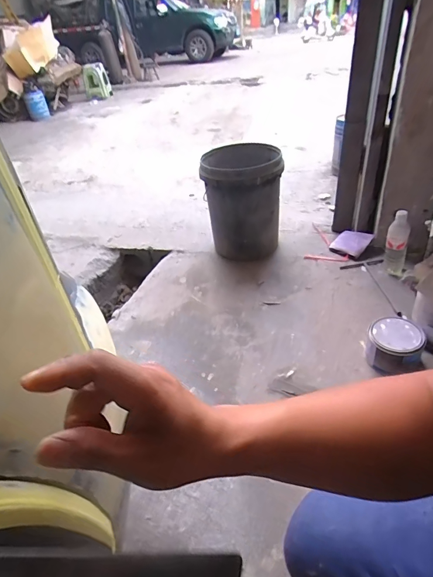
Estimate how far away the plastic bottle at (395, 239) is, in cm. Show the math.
Edge pixels: (402, 209), (391, 275)
Actual span: about 21.8 cm
Span in pixels = sqrt((402 - 391)^2 + (275 - 209)^2) = 67 px
Focal length: about 360 px
Distance = focal length * actual span / span in pixels = 360 * 21.8 / 67 = 117.1 cm
